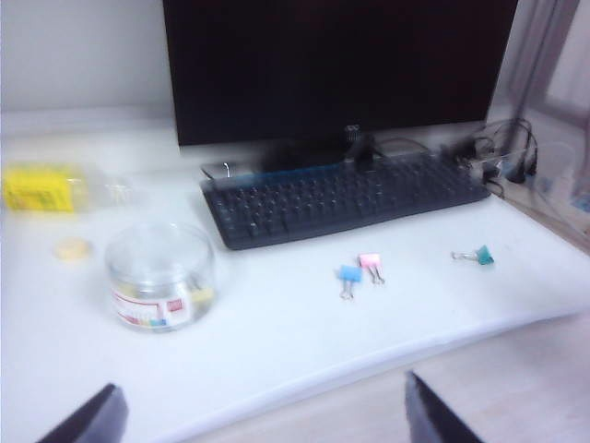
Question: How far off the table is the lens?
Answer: ~12.5 inches

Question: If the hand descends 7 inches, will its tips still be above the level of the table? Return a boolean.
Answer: true

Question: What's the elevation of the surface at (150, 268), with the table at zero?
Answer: ~1.6 inches

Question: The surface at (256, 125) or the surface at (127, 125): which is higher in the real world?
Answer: the surface at (256, 125)

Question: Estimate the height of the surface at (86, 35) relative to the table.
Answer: ~7.8 inches

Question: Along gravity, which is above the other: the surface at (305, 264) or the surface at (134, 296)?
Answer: the surface at (134, 296)

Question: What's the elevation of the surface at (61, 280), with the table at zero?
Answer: ~0.0 inches

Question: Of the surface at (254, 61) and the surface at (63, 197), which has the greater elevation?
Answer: the surface at (254, 61)

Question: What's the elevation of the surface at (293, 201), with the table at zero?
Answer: ~1.0 inches

